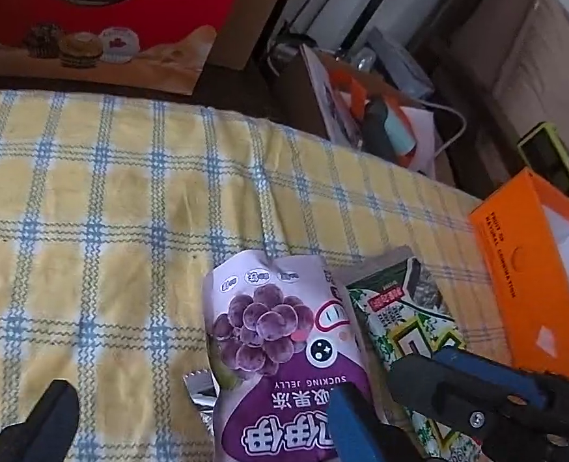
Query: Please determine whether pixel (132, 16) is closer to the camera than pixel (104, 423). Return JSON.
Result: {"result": false}
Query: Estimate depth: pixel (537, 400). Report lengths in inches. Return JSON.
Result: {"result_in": 5}
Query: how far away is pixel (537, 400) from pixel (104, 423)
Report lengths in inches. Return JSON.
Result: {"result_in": 7}
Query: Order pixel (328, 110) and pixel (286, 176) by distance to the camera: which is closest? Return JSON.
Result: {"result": "pixel (286, 176)"}
